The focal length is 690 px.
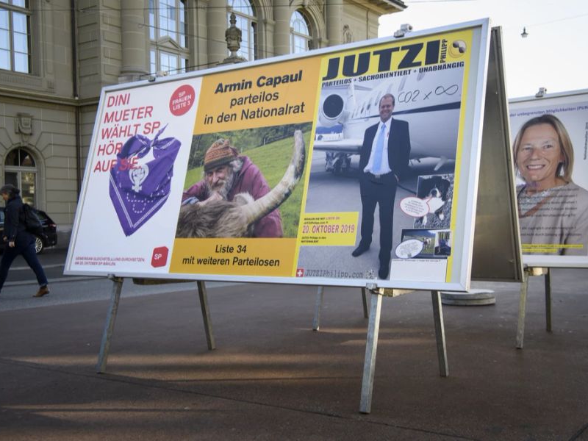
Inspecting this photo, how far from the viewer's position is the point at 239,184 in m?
5.17

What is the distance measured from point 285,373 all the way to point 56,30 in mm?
25794

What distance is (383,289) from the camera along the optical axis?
14.0 ft

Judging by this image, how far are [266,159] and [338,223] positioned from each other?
33.5 inches

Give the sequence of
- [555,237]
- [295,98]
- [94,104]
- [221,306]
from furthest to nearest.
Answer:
[94,104]
[221,306]
[555,237]
[295,98]

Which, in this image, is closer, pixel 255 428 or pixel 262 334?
pixel 255 428

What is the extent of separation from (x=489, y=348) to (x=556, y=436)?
256cm

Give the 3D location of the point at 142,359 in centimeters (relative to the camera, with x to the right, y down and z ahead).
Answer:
(-135, 123, 617)

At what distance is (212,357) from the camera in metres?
6.16

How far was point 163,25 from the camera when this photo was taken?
30.7 m

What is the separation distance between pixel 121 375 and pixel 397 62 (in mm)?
3216

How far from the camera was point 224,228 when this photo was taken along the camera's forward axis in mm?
5152

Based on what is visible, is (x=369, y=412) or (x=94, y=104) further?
(x=94, y=104)

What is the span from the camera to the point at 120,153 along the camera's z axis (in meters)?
5.96

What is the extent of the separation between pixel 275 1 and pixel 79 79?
11.6m

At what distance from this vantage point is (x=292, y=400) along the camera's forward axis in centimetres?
468

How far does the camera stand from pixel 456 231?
4.09 meters

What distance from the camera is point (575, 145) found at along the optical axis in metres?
7.19

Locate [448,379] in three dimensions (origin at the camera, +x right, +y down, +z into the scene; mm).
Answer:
(1162, 1196, 5169)

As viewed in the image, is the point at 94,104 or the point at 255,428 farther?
the point at 94,104

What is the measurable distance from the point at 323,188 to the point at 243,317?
4228 millimetres

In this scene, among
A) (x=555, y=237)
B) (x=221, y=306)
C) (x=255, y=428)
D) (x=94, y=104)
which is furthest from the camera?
(x=94, y=104)

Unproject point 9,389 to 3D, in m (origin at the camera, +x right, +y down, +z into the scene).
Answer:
(-2.11, 1.25, 5.16)
